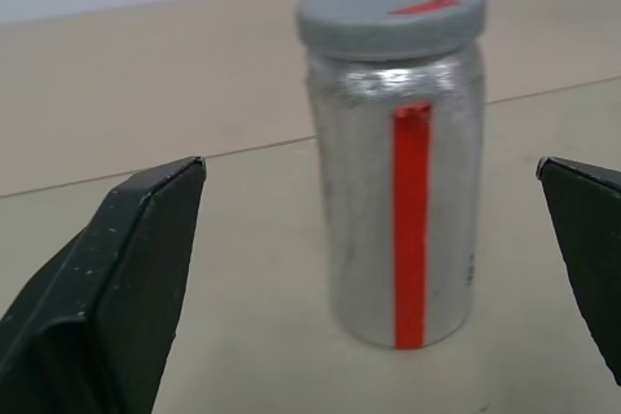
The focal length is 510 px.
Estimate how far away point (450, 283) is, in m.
0.15
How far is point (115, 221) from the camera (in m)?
0.07
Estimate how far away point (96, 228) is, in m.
0.07
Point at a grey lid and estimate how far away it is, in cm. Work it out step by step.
Location: (371, 17)
Endpoints: (296, 17), (484, 17)
Span in pixels = 484 - 296 = 188 px
Physical span ≈ 4.0 cm
Distance = focal length × physical span / span in pixels = 510 × 4.0 / 188 = 10.9 cm
